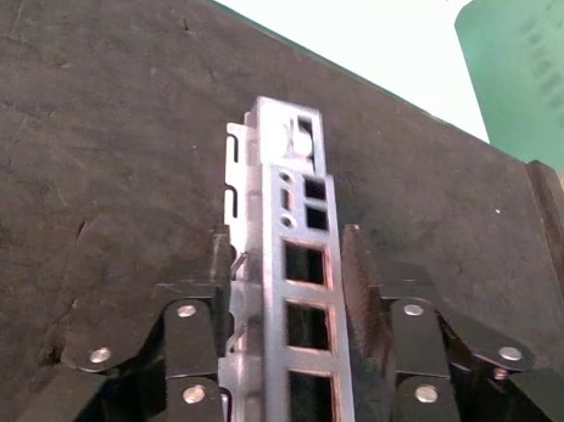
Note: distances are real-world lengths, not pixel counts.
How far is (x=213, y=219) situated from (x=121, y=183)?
37mm

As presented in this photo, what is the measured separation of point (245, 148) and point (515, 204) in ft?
0.654

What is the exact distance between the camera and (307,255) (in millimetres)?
183

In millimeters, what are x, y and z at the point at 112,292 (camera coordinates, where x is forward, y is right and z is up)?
(167, -54, -26)

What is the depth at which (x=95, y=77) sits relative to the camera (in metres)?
0.189

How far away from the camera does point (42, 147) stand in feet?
0.554

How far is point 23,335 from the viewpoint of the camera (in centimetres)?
14.7

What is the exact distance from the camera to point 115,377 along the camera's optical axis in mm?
98

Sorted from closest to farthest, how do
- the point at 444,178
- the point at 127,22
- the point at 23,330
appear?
1. the point at 23,330
2. the point at 127,22
3. the point at 444,178

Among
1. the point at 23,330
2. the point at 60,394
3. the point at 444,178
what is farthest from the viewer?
the point at 444,178

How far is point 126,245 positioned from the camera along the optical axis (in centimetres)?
17.5

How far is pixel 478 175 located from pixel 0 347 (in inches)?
10.47

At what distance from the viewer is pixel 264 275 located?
0.168 metres

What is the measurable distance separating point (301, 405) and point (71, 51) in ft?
0.469

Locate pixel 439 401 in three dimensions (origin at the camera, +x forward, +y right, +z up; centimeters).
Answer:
(9.4, 2.8, -3.4)

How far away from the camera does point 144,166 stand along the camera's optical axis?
0.619 feet

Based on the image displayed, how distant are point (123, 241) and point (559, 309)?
0.267 meters

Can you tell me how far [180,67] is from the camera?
21.3cm

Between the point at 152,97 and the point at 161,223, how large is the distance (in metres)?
0.050

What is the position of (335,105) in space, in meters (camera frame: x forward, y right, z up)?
(0.261, 0.025, 0.051)

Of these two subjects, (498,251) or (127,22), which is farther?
(498,251)

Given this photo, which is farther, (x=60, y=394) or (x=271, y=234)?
(x=271, y=234)
